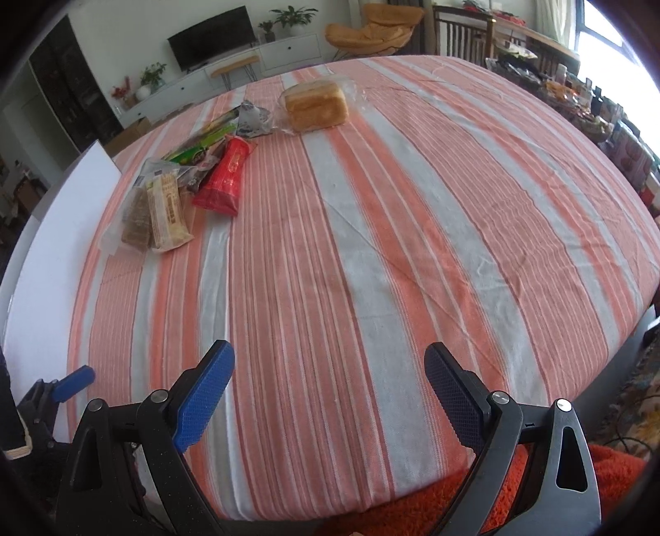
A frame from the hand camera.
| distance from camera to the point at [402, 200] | 19.4cm. |
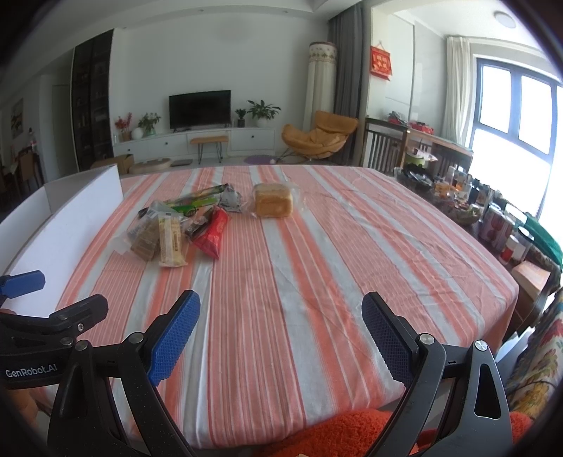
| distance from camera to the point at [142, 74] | 195.3cm. |
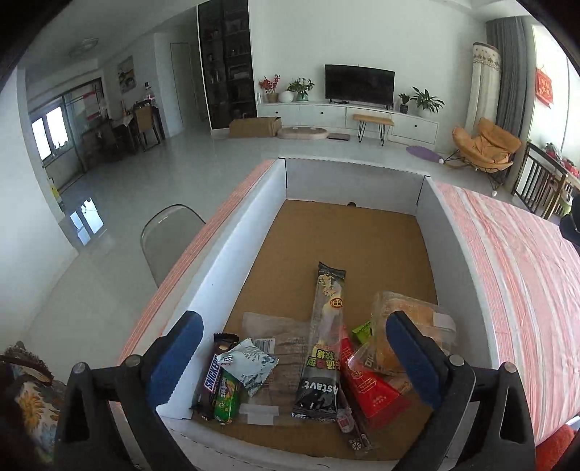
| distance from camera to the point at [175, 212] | 69.7cm. |
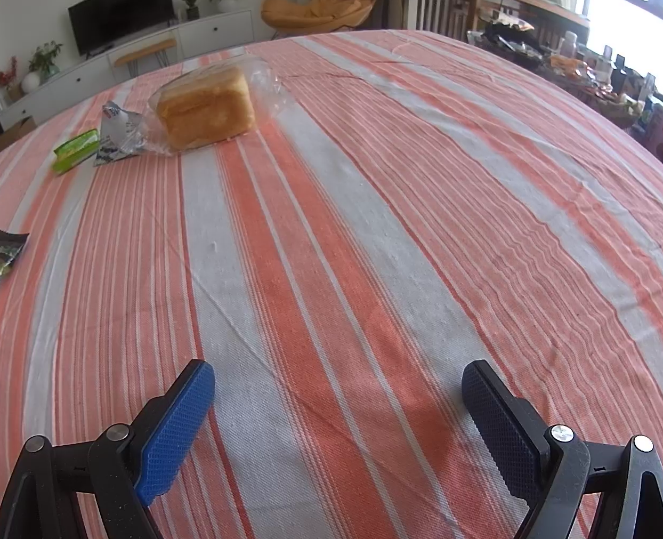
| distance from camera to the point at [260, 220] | 17.0cm. |
